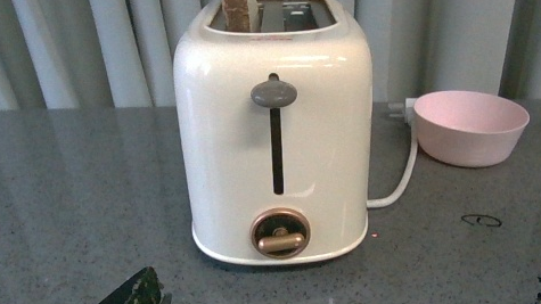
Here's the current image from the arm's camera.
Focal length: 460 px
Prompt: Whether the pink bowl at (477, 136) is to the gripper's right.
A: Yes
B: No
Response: A

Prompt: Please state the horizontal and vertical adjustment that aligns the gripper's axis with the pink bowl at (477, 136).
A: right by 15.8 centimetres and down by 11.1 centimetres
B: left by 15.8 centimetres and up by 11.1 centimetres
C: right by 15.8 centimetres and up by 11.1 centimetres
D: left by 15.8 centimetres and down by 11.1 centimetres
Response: A

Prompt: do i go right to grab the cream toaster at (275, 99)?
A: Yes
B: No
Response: B

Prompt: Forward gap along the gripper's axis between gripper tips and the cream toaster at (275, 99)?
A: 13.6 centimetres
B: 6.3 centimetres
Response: A

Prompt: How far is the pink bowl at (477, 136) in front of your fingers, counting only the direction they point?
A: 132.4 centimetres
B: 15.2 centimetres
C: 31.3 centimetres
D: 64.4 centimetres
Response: C

